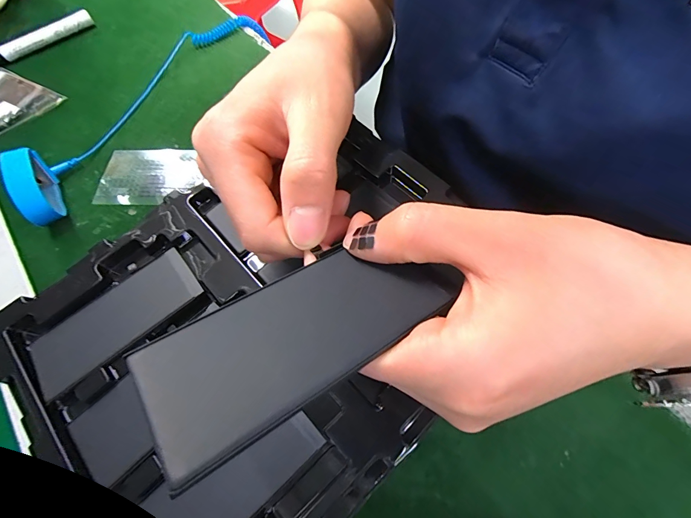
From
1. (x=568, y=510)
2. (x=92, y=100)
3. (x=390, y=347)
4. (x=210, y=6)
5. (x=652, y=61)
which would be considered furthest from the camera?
(x=210, y=6)

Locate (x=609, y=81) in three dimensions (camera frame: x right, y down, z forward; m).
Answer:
(0.115, -0.077, 0.155)

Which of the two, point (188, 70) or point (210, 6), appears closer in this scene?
point (188, 70)

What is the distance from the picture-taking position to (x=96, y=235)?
29.4 cm

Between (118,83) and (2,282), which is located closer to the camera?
(2,282)

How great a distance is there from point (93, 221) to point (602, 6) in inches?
14.12

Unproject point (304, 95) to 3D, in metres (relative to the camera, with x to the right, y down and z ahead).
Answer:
(-0.017, -0.067, 0.145)

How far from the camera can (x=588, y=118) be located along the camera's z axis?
166 mm

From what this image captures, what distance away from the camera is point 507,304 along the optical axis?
0.105 metres

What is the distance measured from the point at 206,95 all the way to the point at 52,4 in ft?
0.992

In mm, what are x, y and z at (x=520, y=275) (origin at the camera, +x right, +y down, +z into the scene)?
(53, 5, 107)

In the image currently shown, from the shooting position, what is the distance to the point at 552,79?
0.169 m

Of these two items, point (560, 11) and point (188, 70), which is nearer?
point (560, 11)

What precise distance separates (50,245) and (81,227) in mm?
27

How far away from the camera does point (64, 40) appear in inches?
15.94

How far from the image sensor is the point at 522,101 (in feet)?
0.592

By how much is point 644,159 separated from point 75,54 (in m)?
0.527

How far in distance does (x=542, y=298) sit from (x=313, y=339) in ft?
0.228

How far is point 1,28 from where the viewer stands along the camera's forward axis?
413mm

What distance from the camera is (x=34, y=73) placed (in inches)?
15.23

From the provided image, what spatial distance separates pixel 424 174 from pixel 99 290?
8.70 inches

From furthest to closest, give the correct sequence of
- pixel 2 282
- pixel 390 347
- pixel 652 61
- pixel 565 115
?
pixel 2 282
pixel 565 115
pixel 652 61
pixel 390 347

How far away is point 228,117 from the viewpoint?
14.0 centimetres
